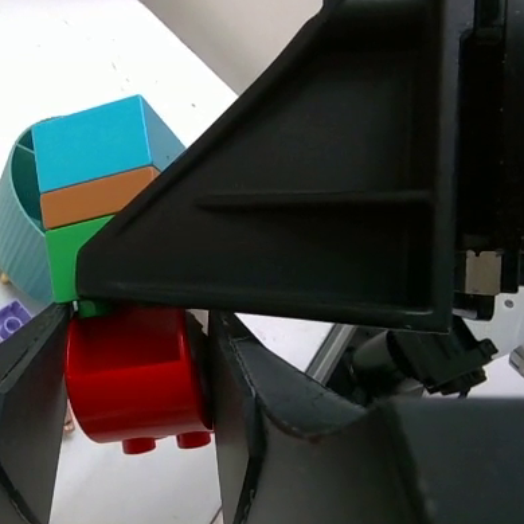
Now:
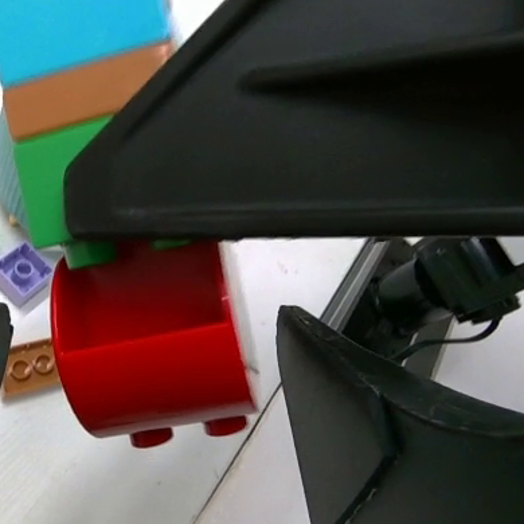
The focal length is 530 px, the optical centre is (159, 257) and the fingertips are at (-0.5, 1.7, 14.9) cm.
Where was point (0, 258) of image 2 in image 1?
out of view
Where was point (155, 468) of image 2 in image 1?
out of view
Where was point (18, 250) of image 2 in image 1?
[8, 307]
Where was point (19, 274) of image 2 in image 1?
[8, 330]
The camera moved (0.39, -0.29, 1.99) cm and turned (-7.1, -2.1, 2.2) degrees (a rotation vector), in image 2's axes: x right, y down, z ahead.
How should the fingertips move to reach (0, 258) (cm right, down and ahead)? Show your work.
In image 1: out of view, so can't triangulate
Depth by eye ≈ 37.1 cm
Right of the camera = (x - centre x) * depth / focal length = (0 - 159) * 37.1 / 530 = -11.1 cm
Down from the camera = (y - centre y) * depth / focal length = (258 - 257) * 37.1 / 530 = 0.1 cm
Offset = (right, down, depth) - fingertips = (-11.1, 0.1, 37.1) - (-0.5, 1.7, 14.9) = (-10.6, -1.6, 22.2) cm
Would closing now pinch that exact spot? no
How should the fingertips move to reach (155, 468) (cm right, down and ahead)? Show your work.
In image 1: out of view, so can't triangulate
Depth by eye ≈ 37.2 cm
Right of the camera = (x - centre x) * depth / focal length = (155 - 159) * 37.2 / 530 = -0.3 cm
Down from the camera = (y - centre y) * depth / focal length = (468 - 257) * 37.2 / 530 = 14.8 cm
Offset = (right, down, depth) - fingertips = (-0.3, 14.8, 37.2) - (-0.5, 1.7, 14.9) = (0.2, 13.1, 22.3) cm
Would closing now pinch that exact spot? no
